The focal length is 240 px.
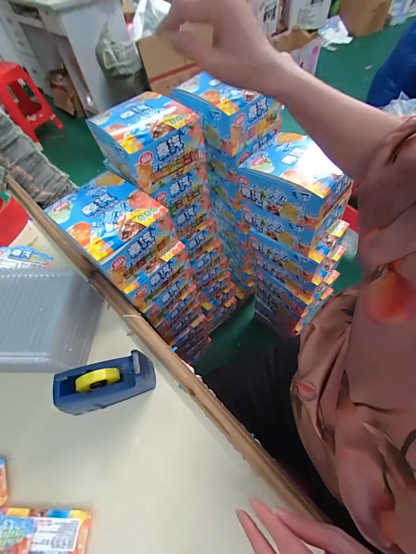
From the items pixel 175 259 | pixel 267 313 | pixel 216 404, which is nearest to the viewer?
pixel 216 404

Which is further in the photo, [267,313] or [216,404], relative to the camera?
[267,313]

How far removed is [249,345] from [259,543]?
83.1cm

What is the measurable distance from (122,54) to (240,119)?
1.722m

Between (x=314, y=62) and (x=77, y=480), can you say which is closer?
(x=77, y=480)

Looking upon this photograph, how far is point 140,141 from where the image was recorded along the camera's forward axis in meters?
0.419

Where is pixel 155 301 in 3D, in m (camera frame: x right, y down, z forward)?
(-0.116, 0.056, 0.544)

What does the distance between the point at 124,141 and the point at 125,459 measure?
51.6 centimetres

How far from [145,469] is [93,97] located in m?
2.502

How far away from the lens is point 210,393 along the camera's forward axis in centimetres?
40.2

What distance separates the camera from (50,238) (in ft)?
1.989

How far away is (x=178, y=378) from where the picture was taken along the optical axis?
41.6cm

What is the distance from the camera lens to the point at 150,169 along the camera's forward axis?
1.457 feet

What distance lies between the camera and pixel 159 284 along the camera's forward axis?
51.4 centimetres

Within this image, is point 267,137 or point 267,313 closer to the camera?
point 267,137

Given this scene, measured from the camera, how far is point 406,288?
183 mm

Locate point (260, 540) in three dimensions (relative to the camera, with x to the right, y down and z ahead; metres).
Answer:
(0.050, 0.252, 0.232)

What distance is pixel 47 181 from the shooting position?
97.6 centimetres

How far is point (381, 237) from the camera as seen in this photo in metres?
0.247

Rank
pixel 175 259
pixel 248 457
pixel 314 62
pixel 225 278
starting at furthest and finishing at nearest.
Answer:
pixel 314 62, pixel 225 278, pixel 175 259, pixel 248 457

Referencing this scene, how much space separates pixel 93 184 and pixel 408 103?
6.191ft

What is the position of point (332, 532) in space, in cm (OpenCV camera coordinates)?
(11.8, 24.2, 23.0)

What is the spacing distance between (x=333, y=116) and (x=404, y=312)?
253 mm
